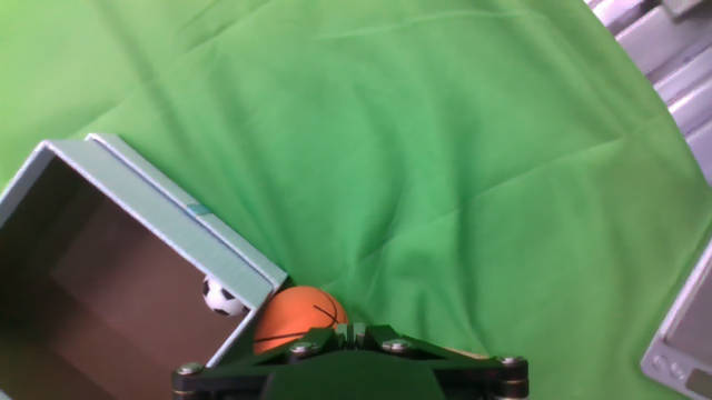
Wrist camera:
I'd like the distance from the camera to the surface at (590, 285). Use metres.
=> Looks like 0.329 metres.
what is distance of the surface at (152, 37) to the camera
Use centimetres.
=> About 33.2 centimetres.
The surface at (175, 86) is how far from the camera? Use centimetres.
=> Maybe 33.4 centimetres.
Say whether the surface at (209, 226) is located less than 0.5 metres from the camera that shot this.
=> Yes.
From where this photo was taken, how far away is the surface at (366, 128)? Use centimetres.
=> It's about 32.9 centimetres away.
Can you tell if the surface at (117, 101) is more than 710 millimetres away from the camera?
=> No.
